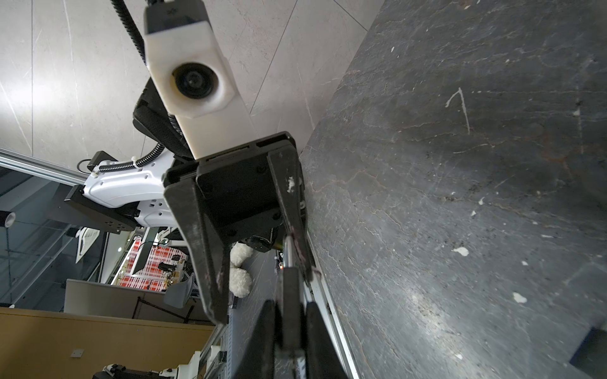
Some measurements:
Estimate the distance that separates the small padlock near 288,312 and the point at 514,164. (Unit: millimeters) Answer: About 256 millimeters
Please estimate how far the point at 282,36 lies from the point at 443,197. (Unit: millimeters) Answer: About 550 millimeters
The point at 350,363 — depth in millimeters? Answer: About 289 millimeters
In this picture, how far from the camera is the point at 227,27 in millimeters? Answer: About 540 millimeters
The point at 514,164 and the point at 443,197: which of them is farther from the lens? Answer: The point at 443,197
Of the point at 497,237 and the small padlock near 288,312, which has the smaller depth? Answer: The small padlock near 288,312
